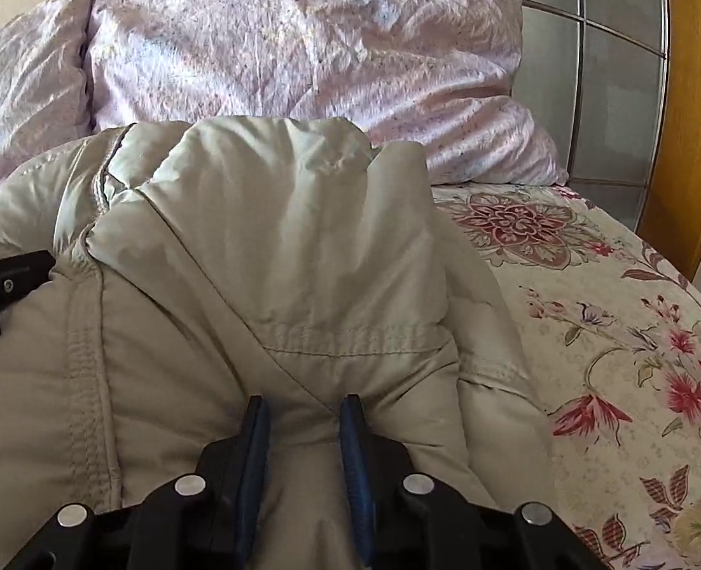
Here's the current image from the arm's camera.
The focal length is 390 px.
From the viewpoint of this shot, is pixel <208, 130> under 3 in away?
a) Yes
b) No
b)

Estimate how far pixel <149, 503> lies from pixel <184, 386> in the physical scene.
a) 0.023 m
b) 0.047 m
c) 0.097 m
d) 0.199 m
b)

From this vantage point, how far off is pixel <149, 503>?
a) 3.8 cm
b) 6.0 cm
b)

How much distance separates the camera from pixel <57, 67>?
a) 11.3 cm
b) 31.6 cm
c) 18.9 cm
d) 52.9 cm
b)

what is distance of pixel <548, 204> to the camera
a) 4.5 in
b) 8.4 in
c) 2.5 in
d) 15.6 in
d)

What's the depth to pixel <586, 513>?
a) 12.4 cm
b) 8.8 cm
a)

